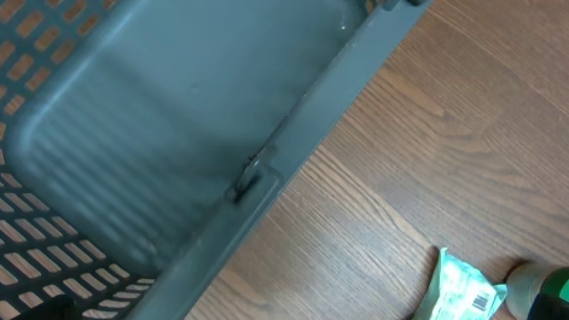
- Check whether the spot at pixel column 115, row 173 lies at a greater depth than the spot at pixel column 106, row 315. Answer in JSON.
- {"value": true}
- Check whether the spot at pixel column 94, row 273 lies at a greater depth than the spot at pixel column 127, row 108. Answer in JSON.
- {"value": false}
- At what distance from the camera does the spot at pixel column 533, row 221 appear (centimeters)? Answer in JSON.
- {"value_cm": 41.4}
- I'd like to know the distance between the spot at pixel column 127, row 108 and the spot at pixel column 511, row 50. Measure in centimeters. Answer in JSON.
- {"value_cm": 42.9}
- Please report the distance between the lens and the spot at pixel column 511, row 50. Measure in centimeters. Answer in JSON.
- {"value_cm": 44.9}
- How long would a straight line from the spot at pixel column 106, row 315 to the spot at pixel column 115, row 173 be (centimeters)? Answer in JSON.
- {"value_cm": 15.9}
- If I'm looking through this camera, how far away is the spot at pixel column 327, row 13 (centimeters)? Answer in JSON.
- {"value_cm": 42.5}
